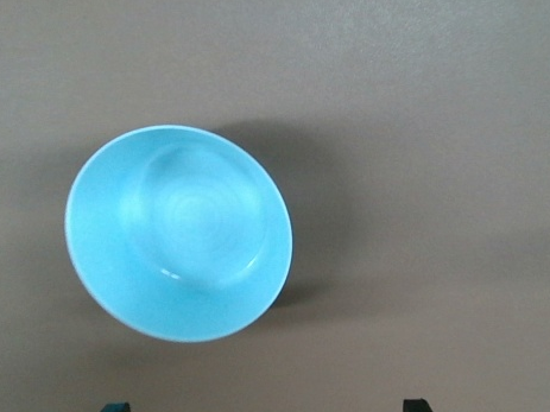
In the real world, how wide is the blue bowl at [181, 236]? 125 millimetres
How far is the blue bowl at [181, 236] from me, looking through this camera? 299 millimetres
